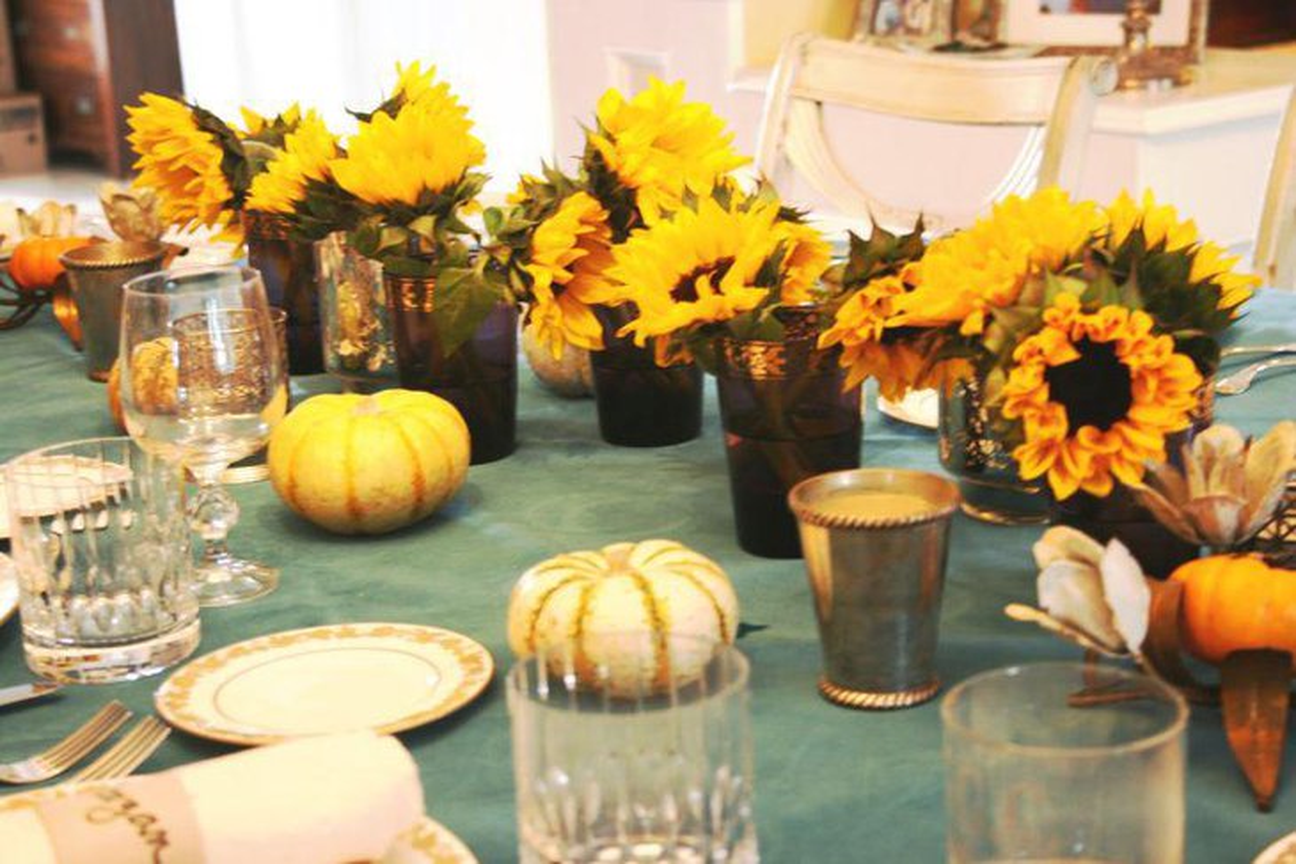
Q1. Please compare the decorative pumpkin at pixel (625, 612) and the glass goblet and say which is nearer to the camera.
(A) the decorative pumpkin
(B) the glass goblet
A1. (A) the decorative pumpkin

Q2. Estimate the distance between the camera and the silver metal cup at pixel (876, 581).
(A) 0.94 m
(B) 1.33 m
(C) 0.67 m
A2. (B) 1.33 m

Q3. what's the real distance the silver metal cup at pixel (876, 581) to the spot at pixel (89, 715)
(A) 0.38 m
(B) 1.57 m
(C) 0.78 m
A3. (A) 0.38 m

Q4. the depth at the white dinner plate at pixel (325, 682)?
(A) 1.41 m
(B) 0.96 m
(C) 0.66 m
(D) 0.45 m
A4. (A) 1.41 m

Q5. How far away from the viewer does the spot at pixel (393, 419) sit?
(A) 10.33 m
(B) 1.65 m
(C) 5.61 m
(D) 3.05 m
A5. (B) 1.65 m

